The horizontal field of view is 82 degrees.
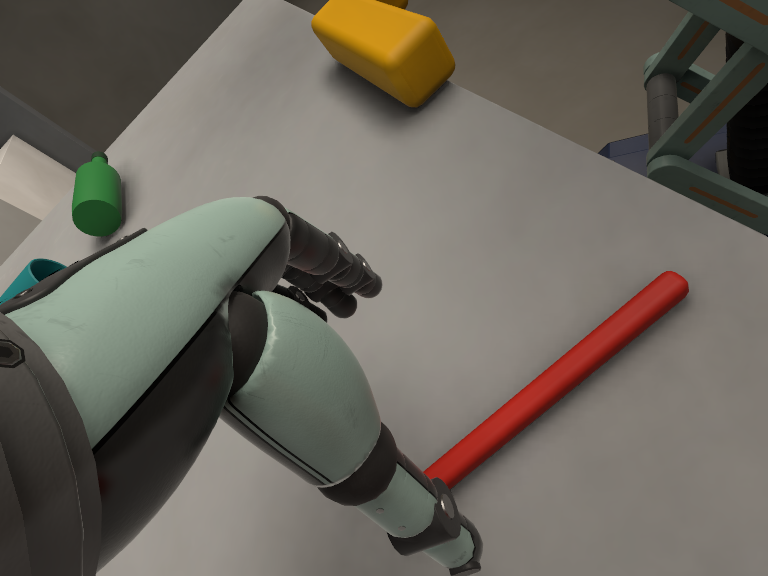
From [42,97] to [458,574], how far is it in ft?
16.432

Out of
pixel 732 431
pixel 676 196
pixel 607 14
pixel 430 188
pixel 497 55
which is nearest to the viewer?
pixel 732 431

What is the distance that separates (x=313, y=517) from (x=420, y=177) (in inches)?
10.57

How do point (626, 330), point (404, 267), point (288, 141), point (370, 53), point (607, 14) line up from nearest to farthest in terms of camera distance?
1. point (626, 330)
2. point (404, 267)
3. point (370, 53)
4. point (288, 141)
5. point (607, 14)

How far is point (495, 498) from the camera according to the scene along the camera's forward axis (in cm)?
22.9

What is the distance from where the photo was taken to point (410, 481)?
0.117 meters

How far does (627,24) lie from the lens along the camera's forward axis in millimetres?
1479

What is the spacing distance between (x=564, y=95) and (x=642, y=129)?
0.323 meters

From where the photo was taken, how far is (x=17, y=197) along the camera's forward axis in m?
2.192

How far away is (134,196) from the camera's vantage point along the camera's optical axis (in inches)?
30.26

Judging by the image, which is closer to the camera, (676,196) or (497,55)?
(676,196)

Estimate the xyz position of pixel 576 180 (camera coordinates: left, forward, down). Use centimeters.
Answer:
(-12.6, 29.0, -7.0)

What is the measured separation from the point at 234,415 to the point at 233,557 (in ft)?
0.904

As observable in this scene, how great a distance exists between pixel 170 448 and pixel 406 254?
0.288 m

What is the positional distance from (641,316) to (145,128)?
1014 mm

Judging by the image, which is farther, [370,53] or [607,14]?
[607,14]

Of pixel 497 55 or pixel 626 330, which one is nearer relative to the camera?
pixel 626 330

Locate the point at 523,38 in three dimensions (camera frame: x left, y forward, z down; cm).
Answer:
(-54.7, 174.4, -97.8)

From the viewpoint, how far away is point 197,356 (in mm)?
71

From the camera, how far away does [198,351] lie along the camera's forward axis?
72 millimetres

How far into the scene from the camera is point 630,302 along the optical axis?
0.223 metres

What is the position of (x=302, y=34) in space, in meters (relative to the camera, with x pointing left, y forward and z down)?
(0.125, 0.684, -0.390)

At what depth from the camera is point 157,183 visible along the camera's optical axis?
2.409 feet
